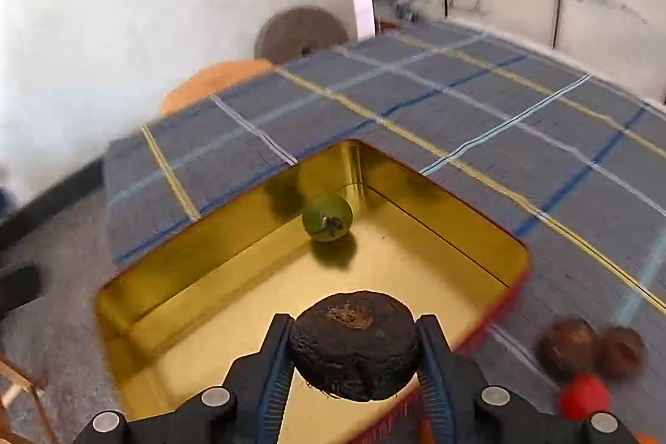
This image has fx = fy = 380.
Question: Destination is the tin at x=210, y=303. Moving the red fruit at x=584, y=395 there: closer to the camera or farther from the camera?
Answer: Farther

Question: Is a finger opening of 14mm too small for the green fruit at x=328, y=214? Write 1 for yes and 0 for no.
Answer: 1

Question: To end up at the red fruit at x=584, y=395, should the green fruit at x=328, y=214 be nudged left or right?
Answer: Right

